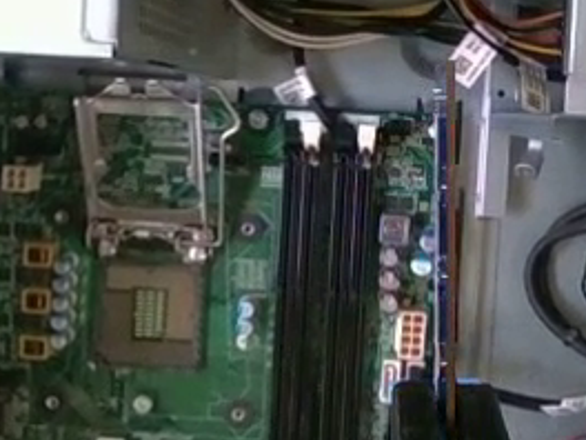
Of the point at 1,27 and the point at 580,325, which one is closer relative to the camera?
the point at 1,27

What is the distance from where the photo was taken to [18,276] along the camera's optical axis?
0.366m

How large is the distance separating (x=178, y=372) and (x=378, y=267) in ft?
0.298

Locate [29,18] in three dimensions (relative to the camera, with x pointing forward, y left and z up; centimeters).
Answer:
(20.9, 6.1, 4.7)

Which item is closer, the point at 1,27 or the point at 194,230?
the point at 1,27

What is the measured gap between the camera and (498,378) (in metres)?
0.365

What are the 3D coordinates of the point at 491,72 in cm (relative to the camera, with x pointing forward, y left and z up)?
(33.8, -7.9, 5.8)

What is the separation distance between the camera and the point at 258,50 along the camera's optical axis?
0.353m

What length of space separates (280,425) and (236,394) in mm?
22

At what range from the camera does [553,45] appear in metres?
0.309

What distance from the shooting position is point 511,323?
361 mm

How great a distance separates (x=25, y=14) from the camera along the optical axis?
0.209 metres

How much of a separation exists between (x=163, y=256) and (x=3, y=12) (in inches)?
6.41

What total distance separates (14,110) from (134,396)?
4.89 inches

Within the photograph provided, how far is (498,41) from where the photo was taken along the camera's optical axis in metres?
0.306

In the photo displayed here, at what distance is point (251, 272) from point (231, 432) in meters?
0.066

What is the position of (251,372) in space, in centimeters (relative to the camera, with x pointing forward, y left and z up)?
(36.1, 1.6, -6.0)

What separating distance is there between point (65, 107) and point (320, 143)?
0.338 feet

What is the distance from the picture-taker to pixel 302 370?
35.4cm

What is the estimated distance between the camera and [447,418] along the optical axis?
15.2 centimetres
